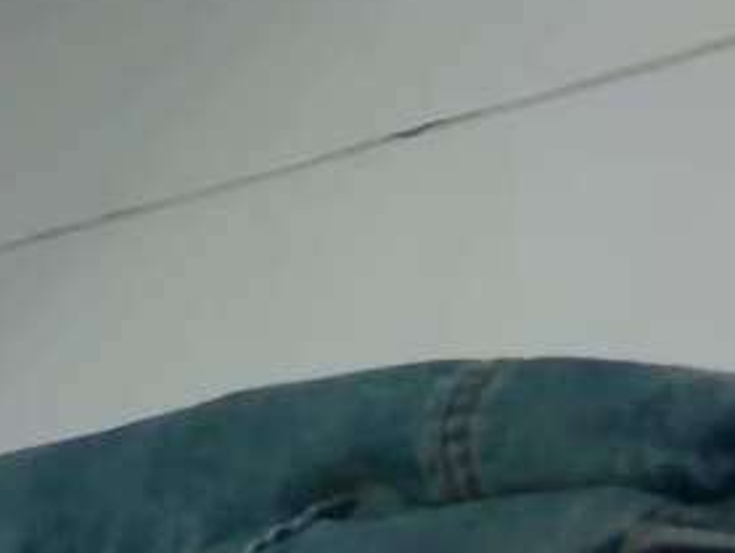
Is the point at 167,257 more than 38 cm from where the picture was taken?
Yes

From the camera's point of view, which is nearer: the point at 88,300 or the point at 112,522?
The point at 112,522

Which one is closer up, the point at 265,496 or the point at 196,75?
The point at 265,496

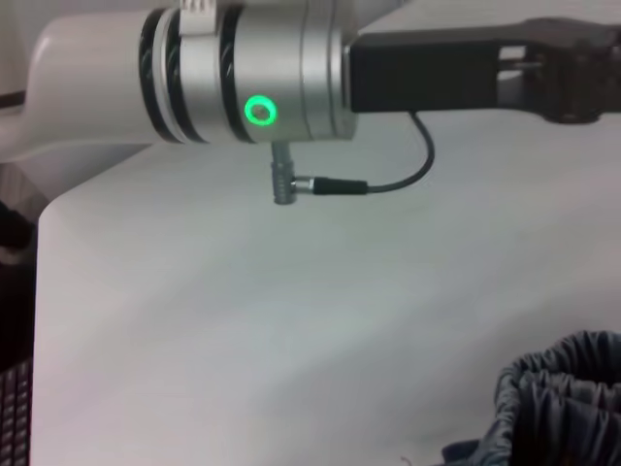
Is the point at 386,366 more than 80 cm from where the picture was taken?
No

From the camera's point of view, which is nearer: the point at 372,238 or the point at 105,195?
The point at 372,238

